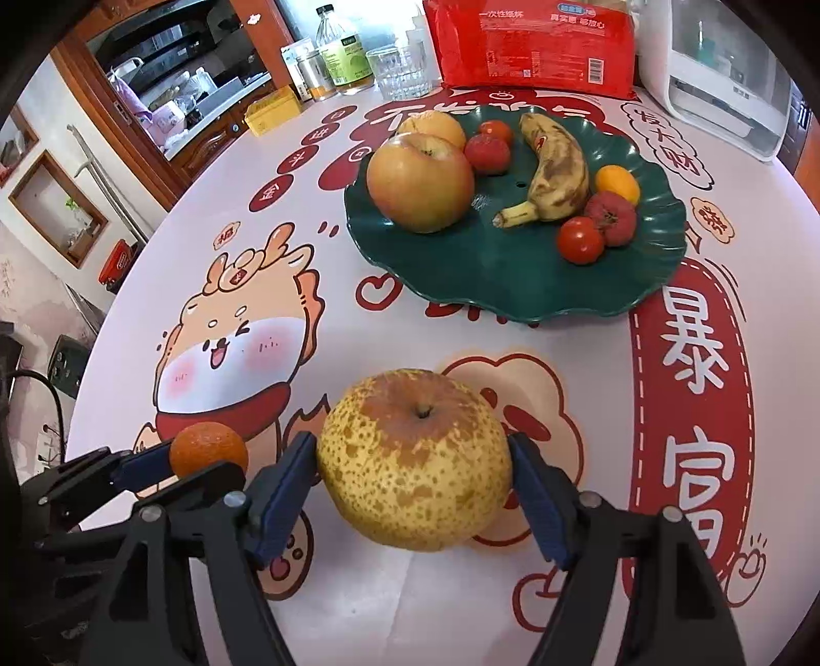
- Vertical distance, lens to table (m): 0.14
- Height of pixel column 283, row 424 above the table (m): 0.00
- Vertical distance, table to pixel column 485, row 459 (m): 0.05
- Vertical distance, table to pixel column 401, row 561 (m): 0.00
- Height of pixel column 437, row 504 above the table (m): 0.06
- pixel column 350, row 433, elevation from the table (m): 0.06
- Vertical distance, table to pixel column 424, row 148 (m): 0.06
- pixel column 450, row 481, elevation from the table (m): 0.06
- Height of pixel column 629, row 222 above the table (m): 0.03
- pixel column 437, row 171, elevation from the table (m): 0.05
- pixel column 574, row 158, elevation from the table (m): 0.04
